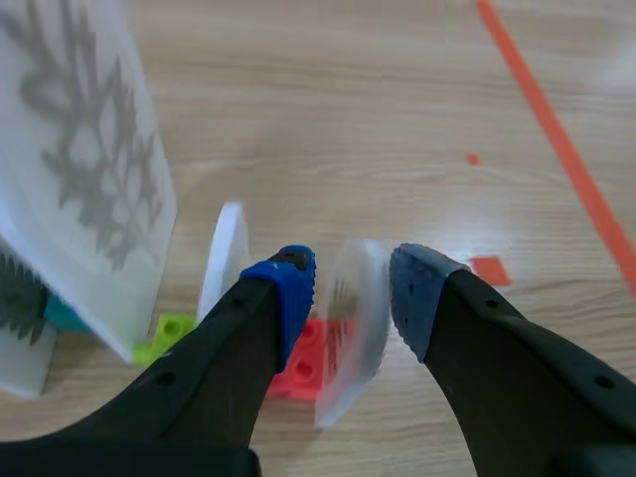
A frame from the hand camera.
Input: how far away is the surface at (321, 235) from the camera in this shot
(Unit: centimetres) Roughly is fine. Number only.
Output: 22
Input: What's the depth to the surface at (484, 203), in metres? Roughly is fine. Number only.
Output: 0.26
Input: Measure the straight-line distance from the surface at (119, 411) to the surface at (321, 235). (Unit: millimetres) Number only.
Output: 164
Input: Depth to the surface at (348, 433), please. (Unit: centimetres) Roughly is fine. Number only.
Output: 17
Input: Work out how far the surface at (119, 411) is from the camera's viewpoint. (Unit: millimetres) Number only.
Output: 66
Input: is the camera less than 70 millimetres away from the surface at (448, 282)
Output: no
